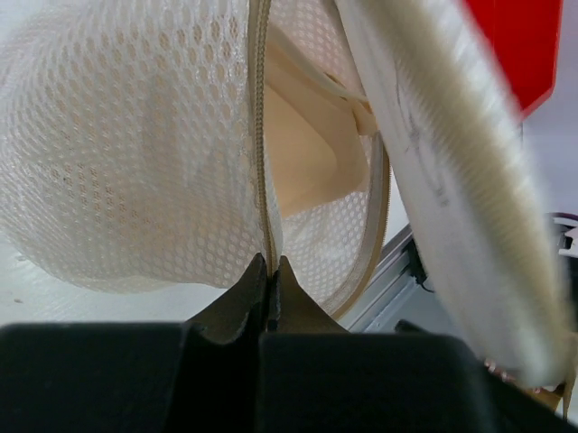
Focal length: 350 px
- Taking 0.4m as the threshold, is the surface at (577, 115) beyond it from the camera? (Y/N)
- Y
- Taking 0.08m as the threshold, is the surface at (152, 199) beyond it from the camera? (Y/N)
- Y
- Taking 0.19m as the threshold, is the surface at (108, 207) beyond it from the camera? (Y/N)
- N
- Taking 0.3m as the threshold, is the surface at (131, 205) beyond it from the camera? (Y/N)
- N
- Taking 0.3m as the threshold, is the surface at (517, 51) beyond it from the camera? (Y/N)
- Y
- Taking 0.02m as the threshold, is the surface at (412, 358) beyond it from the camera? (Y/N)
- Y
